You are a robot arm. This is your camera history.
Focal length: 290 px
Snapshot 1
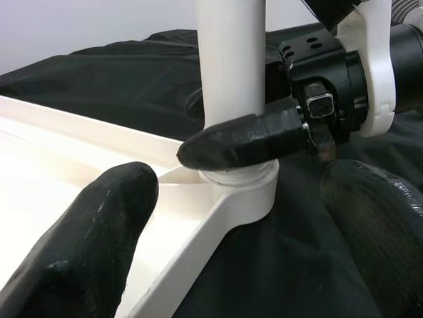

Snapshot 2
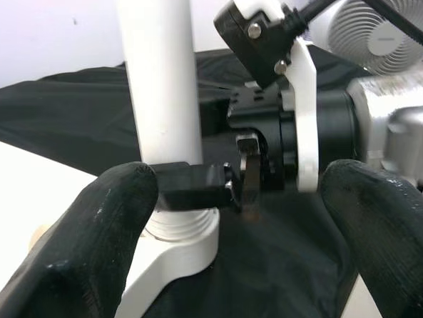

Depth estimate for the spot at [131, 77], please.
18.4 centimeters

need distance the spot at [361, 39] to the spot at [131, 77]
52.1 centimeters

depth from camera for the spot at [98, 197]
6.9 centimeters

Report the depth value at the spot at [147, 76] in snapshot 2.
17.6 centimeters

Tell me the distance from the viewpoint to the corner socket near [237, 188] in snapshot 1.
18.1 centimeters

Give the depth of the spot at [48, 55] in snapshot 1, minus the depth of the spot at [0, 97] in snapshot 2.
7.0 centimeters

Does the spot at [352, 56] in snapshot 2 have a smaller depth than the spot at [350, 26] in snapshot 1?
Nope

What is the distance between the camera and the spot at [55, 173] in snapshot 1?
24.7 centimeters

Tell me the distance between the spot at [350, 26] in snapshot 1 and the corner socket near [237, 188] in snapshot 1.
10.6 centimeters

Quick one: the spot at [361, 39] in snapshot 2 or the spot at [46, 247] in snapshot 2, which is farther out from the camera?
The spot at [361, 39] in snapshot 2

